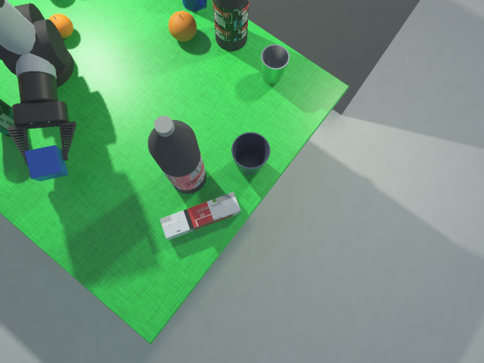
| distance from the box at (200, 215) to the bottle at (178, 154) | 0.227 m |
| distance from the cup at (274, 60) to the spot at (3, 173) | 0.732 m |
| distance from the spot at (44, 158) to the spot at (440, 354) | 1.640 m |
| distance from the spot at (269, 56) to the spot at (28, 45) | 0.543 m |
